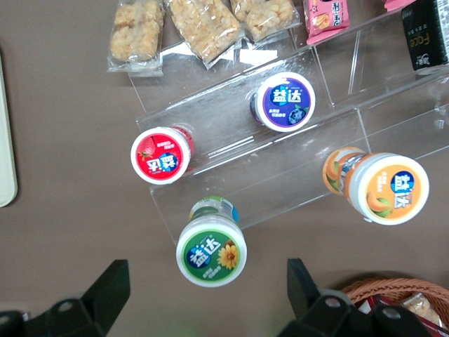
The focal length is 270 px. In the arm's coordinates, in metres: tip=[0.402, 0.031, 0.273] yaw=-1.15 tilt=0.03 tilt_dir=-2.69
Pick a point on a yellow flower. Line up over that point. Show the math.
Yellow flower: pixel (228, 254)
Where the gripper would land: (214, 228)
Gap right in the picture ~ 0.010 m
Gap up in the picture ~ -0.020 m
Picture right, in the arm's axes = (cos(yaw), sin(yaw)) = (cos(-1.15), sin(-1.15)) = (0.408, -0.913)
Picture up, in the arm's axes = (-sin(yaw), cos(yaw)) = (0.913, 0.408)
Move = gap right * picture right + gap up * picture up = 0.010 * (0.408, -0.913) + (-0.020) * (0.913, 0.408) = (-0.014, -0.017) m
Goal = tip + move = (0.402, 0.031) + (-0.014, -0.017) = (0.388, 0.014) m
Length of the move = sqrt((-0.014)**2 + (-0.017)**2) = 0.022 m
Lined up before the move (within 0.02 m)? 0.022 >= 0.02, so no
